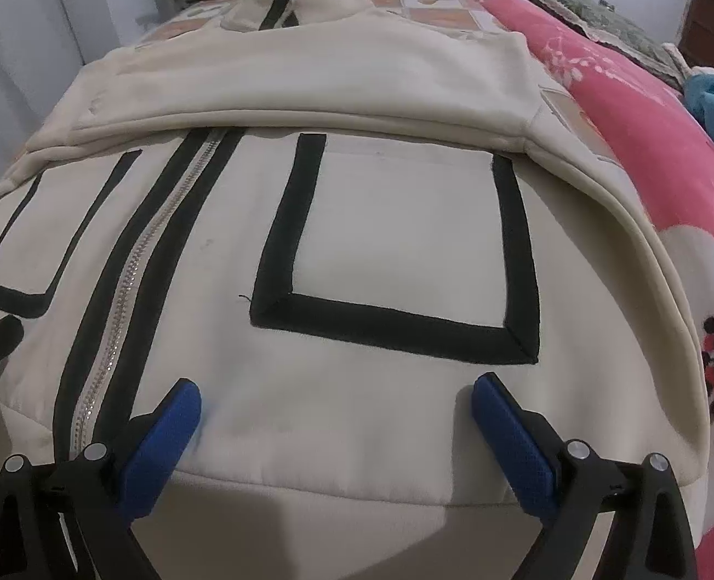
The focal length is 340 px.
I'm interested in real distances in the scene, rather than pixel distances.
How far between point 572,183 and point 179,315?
197mm

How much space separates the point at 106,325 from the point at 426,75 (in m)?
0.234

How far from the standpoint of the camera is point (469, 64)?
0.680ft

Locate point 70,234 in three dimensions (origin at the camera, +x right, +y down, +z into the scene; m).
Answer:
(-0.163, -0.032, 0.141)

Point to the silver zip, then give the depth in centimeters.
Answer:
(130,271), 12.6 centimeters

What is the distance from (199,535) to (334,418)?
0.209 ft

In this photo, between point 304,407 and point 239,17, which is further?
point 239,17

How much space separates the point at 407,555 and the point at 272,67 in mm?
291

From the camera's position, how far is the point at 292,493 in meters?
0.092

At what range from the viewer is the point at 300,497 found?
91mm

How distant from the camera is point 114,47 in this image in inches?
40.65

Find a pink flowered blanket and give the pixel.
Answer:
[638, 107]

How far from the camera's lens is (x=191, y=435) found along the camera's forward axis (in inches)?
3.58

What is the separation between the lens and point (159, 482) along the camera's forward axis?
0.218 ft

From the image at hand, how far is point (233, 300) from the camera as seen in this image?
0.126 metres

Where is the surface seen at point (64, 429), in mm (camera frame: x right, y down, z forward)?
(-117, 57, 90)

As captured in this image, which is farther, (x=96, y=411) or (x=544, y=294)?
(x=544, y=294)

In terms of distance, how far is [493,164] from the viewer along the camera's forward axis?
0.171 m

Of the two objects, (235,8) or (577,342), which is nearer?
(577,342)
